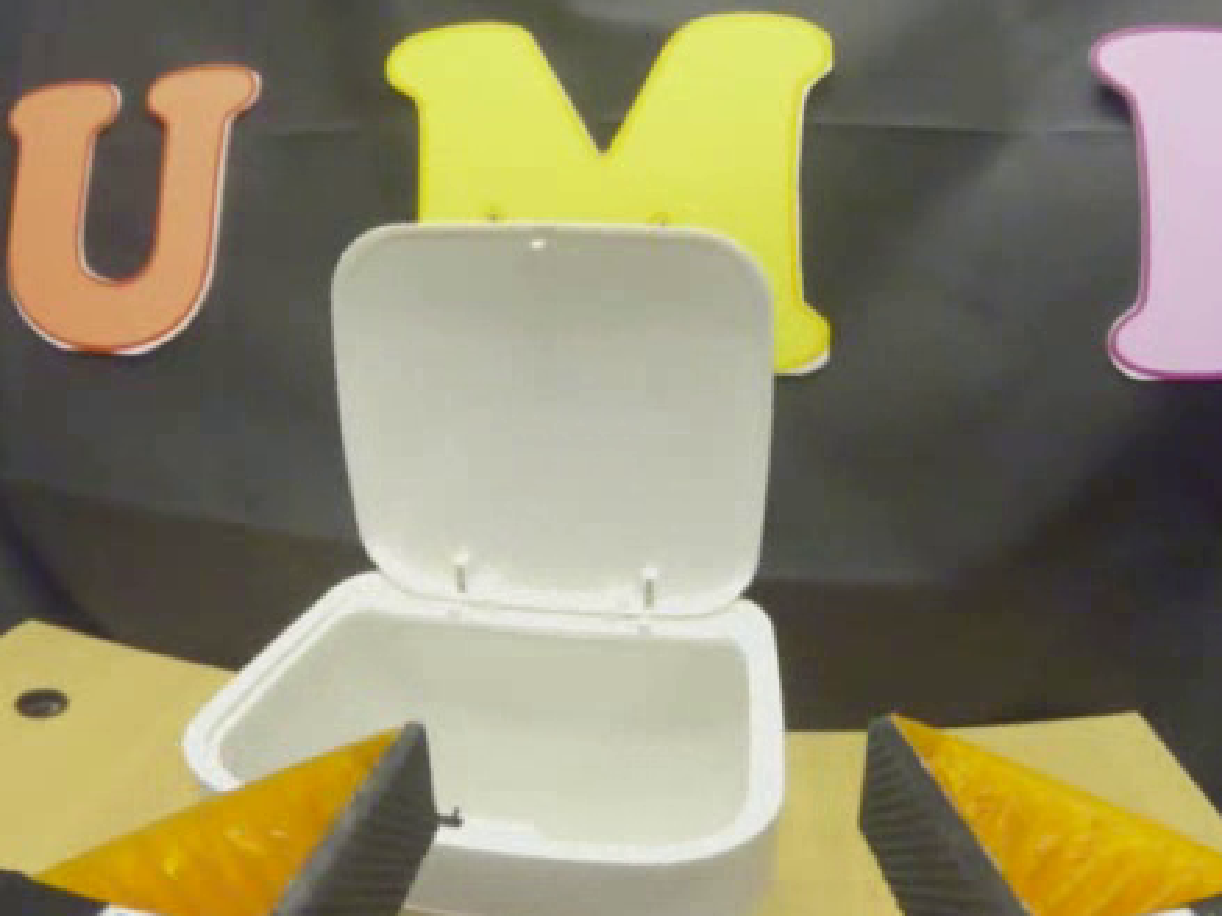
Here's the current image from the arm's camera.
Quick check: the lid wider than 400 millimetres? Write 1 for yes and 0 for no. Answer: 0
What is the depth value of the lid (mm)? Use a full sentence. Answer: The depth of the lid is 334 millimetres.
